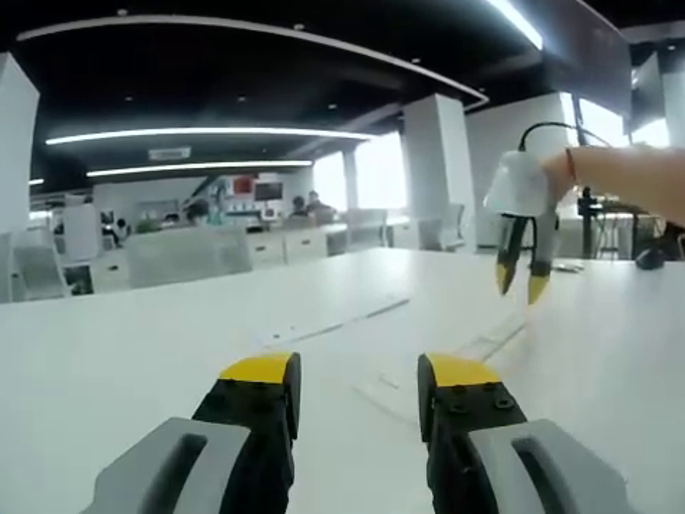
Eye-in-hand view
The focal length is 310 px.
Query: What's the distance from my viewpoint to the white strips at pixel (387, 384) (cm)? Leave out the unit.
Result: 29.9
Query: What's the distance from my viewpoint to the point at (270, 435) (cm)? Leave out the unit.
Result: 6.8
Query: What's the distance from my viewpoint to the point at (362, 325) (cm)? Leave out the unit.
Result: 47.8
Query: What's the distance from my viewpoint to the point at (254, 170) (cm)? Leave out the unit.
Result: 519.0
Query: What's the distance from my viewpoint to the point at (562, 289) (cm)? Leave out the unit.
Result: 47.7
